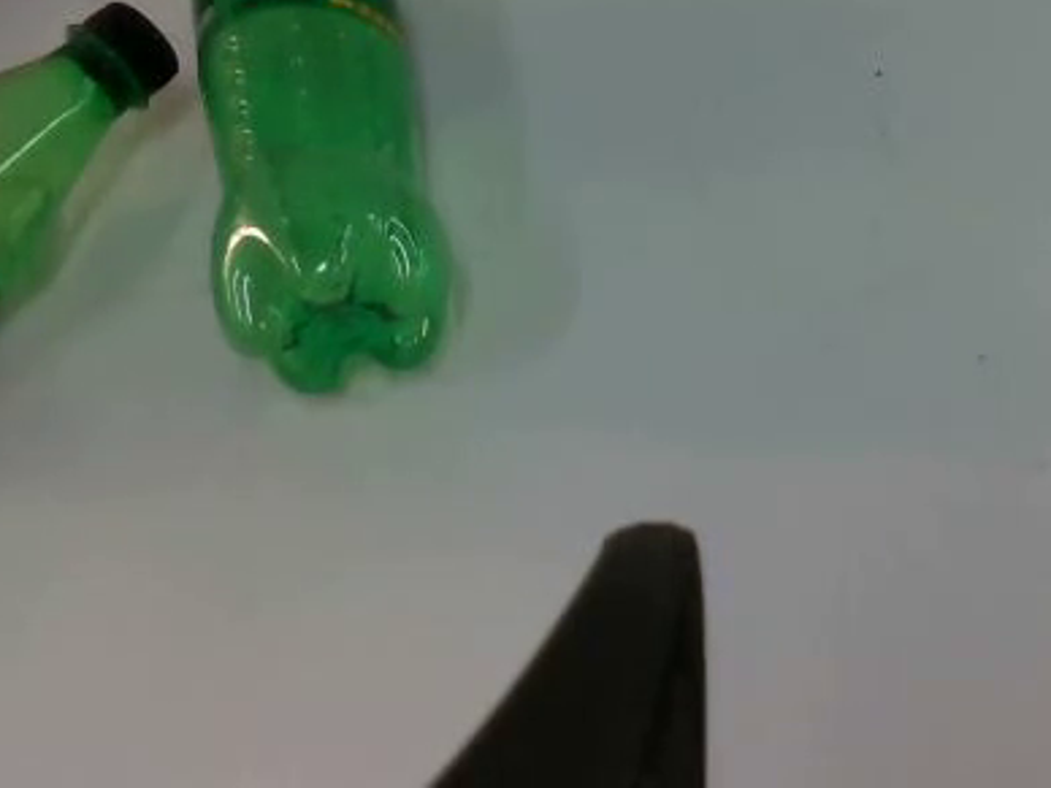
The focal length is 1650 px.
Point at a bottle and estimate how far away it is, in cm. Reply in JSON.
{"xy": [329, 247], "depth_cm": 43.5}
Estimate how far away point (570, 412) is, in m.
0.450
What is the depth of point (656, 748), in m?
0.084
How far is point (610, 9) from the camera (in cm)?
55.1
